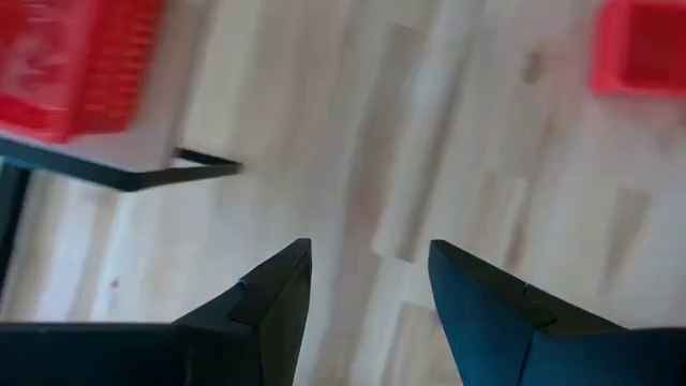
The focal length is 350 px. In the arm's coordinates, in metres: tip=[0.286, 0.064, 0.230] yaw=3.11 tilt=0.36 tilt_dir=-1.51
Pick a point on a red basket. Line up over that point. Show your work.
Red basket: at (77, 43)
Going straight down, the gripper lands at: (365, 217)
Error right in the picture ≈ -0.124 m
Error up in the picture ≈ 0.085 m
Picture right, in the arm's axes = (cos(yaw), sin(yaw)) = (cos(3.11), sin(3.11)) = (-1.000, 0.032)
Picture up, in the arm's axes = (-sin(yaw), cos(yaw)) = (-0.032, -1.000)
Move = error right × picture right + error up × picture up = -0.124 × (-1.000, 0.032) + 0.085 × (-0.032, -1.000) = (0.121, -0.089) m
Target = tip + move = (0.286, 0.064) + (0.121, -0.089) = (0.407, -0.025) m
Length of the move = √(0.121² + (-0.089)²) = 0.150 m
Lined up before the move (within 0.02 m)? 0.150 ≥ 0.02, so no
